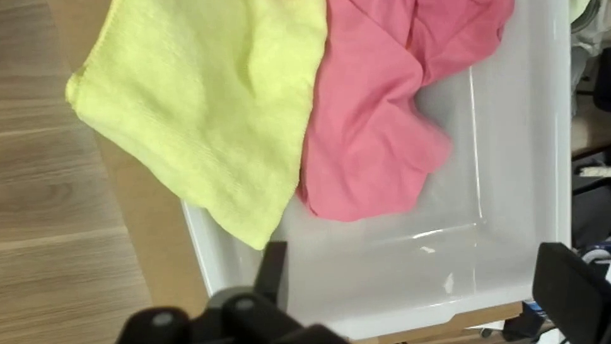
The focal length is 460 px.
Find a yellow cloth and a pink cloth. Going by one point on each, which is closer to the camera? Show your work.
Yellow cloth: pixel (190, 84), depth ≈ 27.6 cm
Pink cloth: pixel (420, 15), depth ≈ 36.9 cm
Depths: 27.6 < 36.9
Closer: yellow cloth
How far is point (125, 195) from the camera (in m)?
0.408
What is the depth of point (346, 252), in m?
0.433
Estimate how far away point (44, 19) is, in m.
0.593
